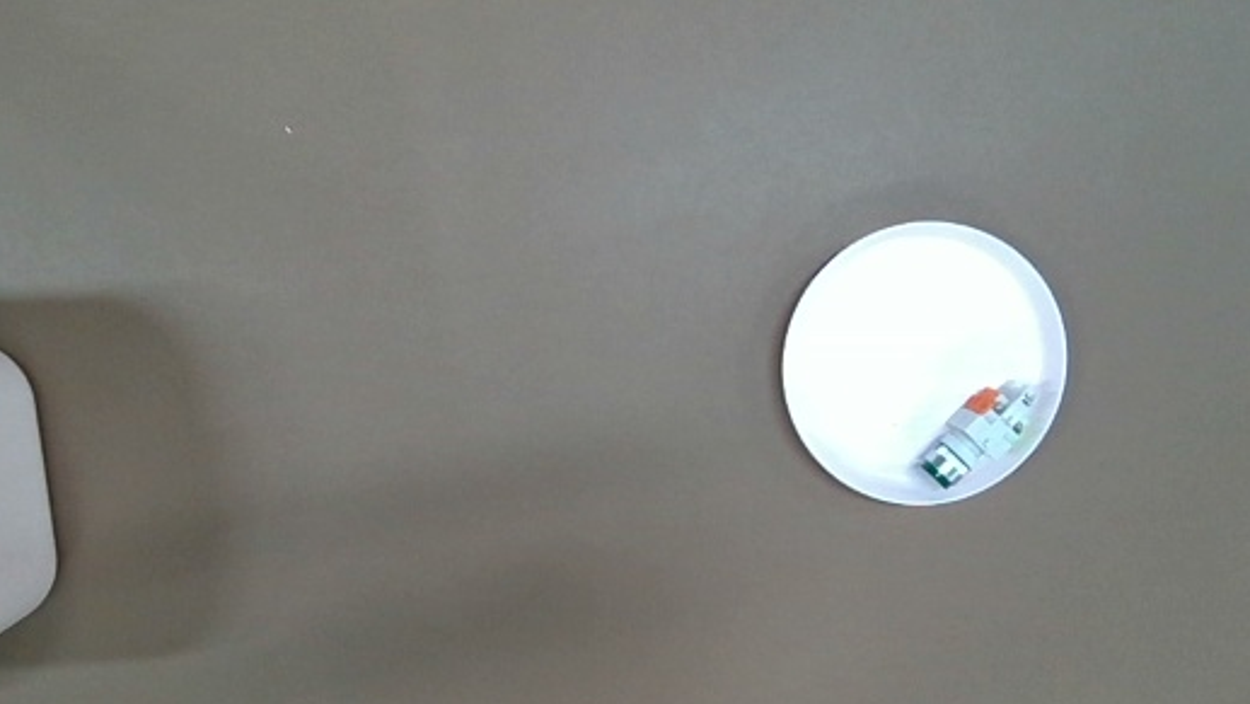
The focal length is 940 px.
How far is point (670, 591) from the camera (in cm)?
64.8
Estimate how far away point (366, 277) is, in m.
0.622
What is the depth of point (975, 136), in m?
0.603
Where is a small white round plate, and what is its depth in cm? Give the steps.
Pixel: (932, 313)
Edge pixels: (784, 364), (1067, 364)
Size in the image = 1067 - 784 = 283 px
Actual size ~ 18.5 cm
Depth = focal length * actual size / size in the image = 940 * 18.5 / 283 = 61.4 cm
